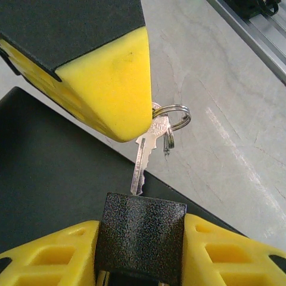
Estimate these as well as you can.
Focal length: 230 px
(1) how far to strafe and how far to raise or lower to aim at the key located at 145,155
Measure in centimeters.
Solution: Right 0.3 centimetres, then up 2.1 centimetres
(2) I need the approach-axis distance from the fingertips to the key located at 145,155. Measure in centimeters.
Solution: Approx. 2.5 centimetres
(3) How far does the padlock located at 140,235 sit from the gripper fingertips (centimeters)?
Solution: Approx. 1.0 centimetres
